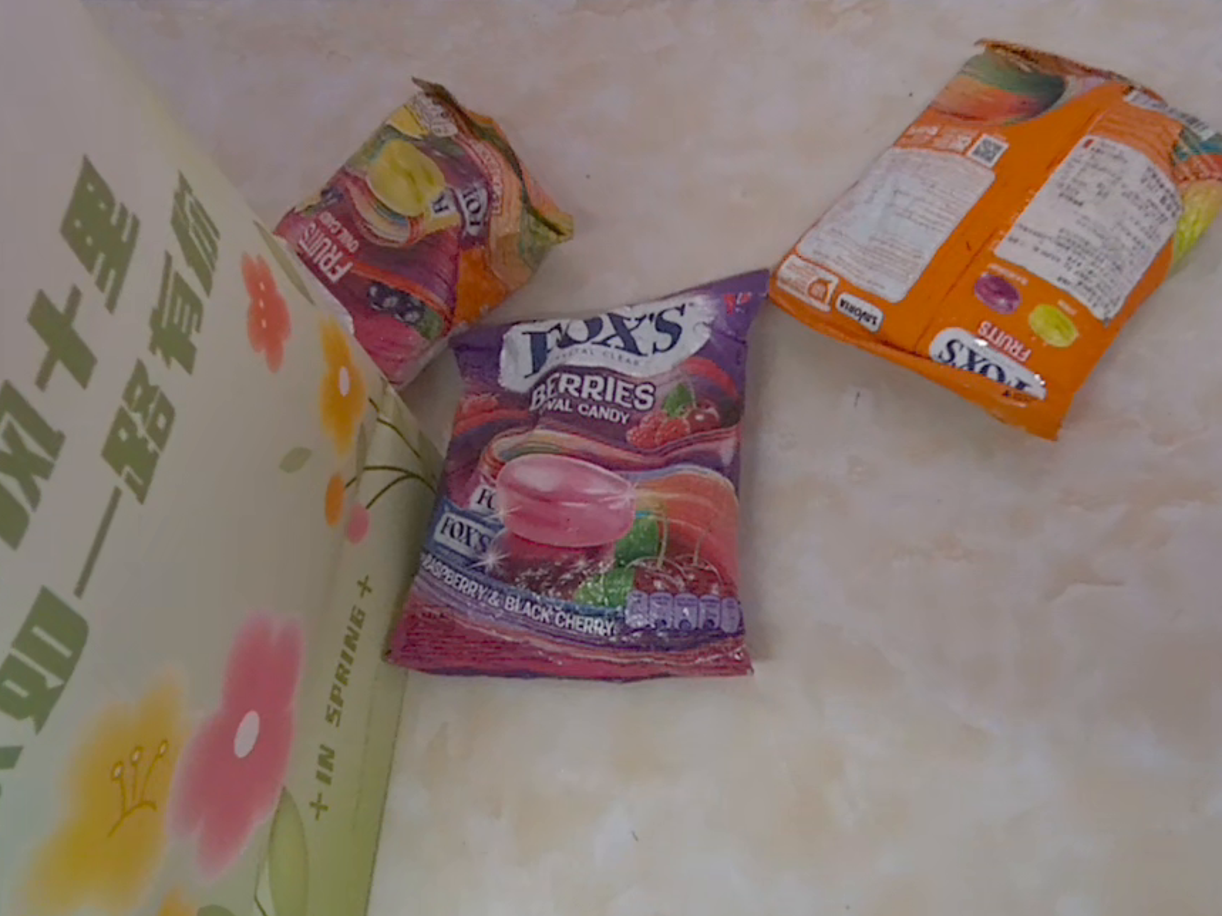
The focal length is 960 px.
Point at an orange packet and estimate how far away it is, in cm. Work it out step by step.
Position in the image: (1005, 235)
Edges: (904, 366), (1131, 81)
Apparent size = √((1131 − 904)² + (366 − 81)²) = 364 px
Actual size ≈ 14.1 cm
Depth = focal length × actual size ÷ apparent size = 960 × 14.1 ÷ 364 = 37.2 cm
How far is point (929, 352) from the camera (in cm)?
35.6
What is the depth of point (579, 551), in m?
0.330
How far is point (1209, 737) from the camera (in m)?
0.305
